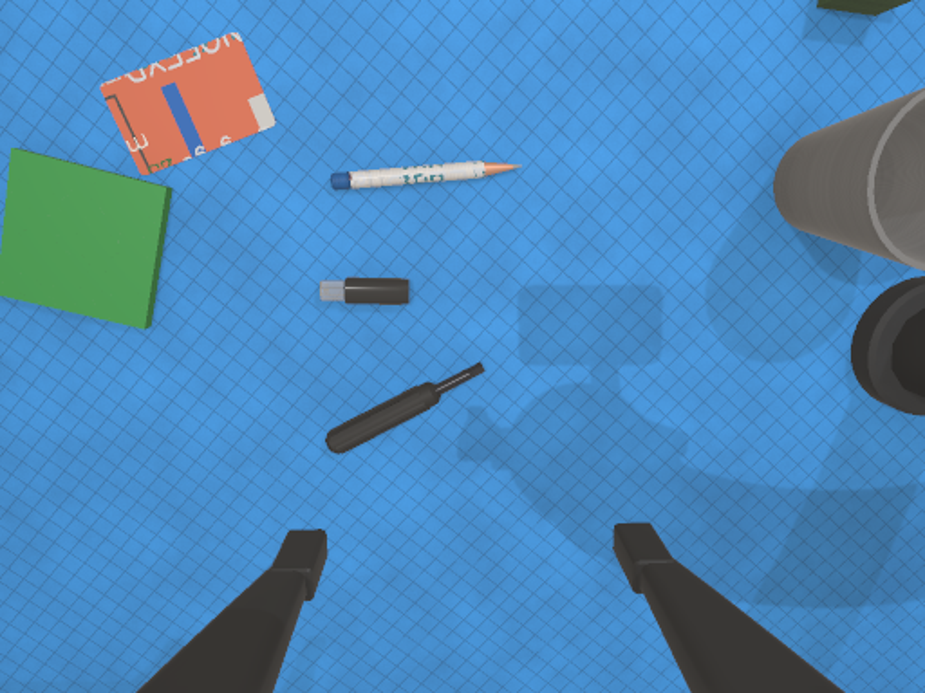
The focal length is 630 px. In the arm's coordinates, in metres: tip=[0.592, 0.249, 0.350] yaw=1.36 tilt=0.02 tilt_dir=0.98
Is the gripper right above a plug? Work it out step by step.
Plug: at (365, 291)
Where the gripper would land: (445, 318)
Gap right in the picture ≈ -0.047 m
Gap up in the picture ≈ 0.021 m
Picture right, in the arm's axes = (cos(yaw), sin(yaw)) = (cos(1.36), sin(1.36)) = (0.209, 0.978)
Picture up, in the arm's axes = (-sin(yaw), cos(yaw)) = (-0.978, 0.209)
Move = gap right × picture right + gap up × picture up = -0.047 × (0.209, 0.978) + 0.021 × (-0.978, 0.209) = (-0.030, -0.042) m
Target = tip + move = (0.592, 0.249) + (-0.030, -0.042) = (0.562, 0.207) m
Length of the move = √((-0.030)² + (-0.042)²) = 0.052 m
Lined up (within 0.02 m)? 0.052 ≥ 0.02, so no
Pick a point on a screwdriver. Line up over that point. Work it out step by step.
Screwdriver: at (394, 412)
Where the gripper would land: (445, 318)
Gap right in the picture ≈ -0.033 m
Gap up in the picture ≈ -0.056 m
Picture right, in the arm's axes = (cos(yaw), sin(yaw)) = (cos(1.36), sin(1.36)) = (0.209, 0.978)
Picture up, in the arm's axes = (-sin(yaw), cos(yaw)) = (-0.978, 0.209)
Move = gap right × picture right + gap up × picture up = -0.033 × (0.209, 0.978) + (-0.056) × (-0.978, 0.209) = (0.048, -0.044) m
Target = tip + move = (0.592, 0.249) + (0.048, -0.044) = (0.640, 0.205) m
Length of the move = √(0.048² + (-0.044)²) = 0.065 m
Lined up before the move (within 0.02 m)? 0.065 ≥ 0.02, so no
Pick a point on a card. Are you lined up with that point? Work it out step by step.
Card: at (188, 103)
Where the gripper would land: (445, 318)
Gap right in the picture ≈ -0.146 m
Gap up in the picture ≈ 0.129 m
Picture right, in the arm's axes = (cos(yaw), sin(yaw)) = (cos(1.36), sin(1.36)) = (0.209, 0.978)
Picture up, in the arm's axes = (-sin(yaw), cos(yaw)) = (-0.978, 0.209)
Move = gap right × picture right + gap up × picture up = -0.146 × (0.209, 0.978) + 0.129 × (-0.978, 0.209) = (-0.157, -0.116) m
Target = tip + move = (0.592, 0.249) + (-0.157, -0.116) = (0.435, 0.133) m
Length of the move = √((-0.157)² + (-0.116)²) = 0.195 m
Lined up (within 0.02 m)? 0.195 ≥ 0.02, so no
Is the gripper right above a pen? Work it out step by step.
Pen: at (418, 174)
Where the gripper would land: (445, 318)
Gap right in the picture ≈ -0.015 m
Gap up in the picture ≈ 0.089 m
Picture right, in the arm's axes = (cos(yaw), sin(yaw)) = (cos(1.36), sin(1.36)) = (0.209, 0.978)
Picture up, in the arm's axes = (-sin(yaw), cos(yaw)) = (-0.978, 0.209)
Move = gap right × picture right + gap up × picture up = -0.015 × (0.209, 0.978) + 0.089 × (-0.978, 0.209) = (-0.090, 0.004) m
Target = tip + move = (0.592, 0.249) + (-0.090, 0.004) = (0.502, 0.253) m
Length of the move = √((-0.090)² + 0.004²) = 0.090 m
Lined up (within 0.02 m)? 0.090 ≥ 0.02, so no
